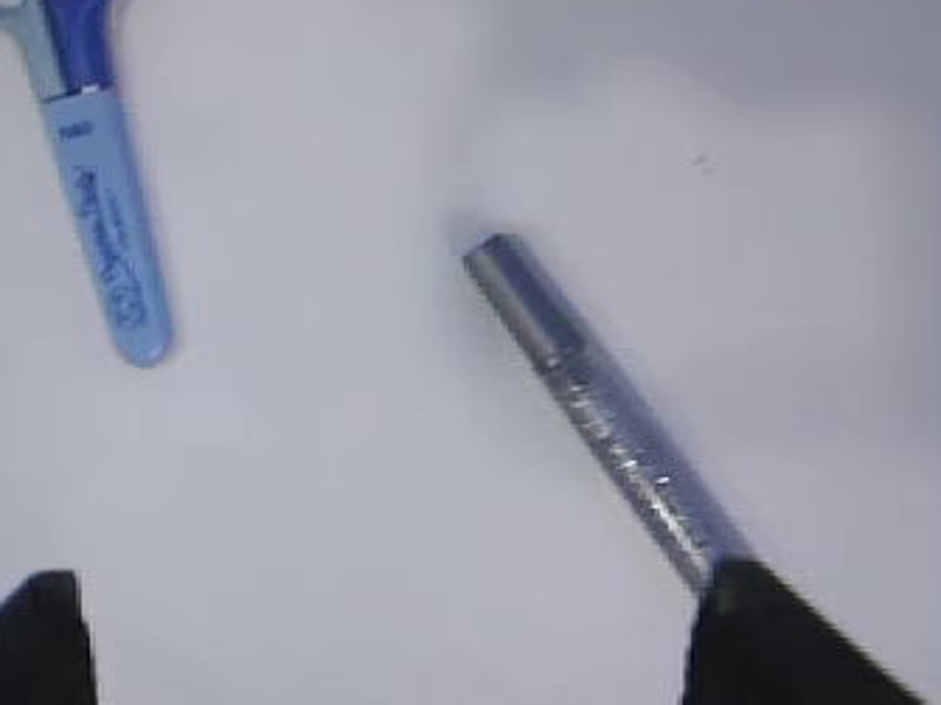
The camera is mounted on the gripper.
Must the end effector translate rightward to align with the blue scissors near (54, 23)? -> Nope.
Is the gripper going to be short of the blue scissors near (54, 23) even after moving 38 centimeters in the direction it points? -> Nope.
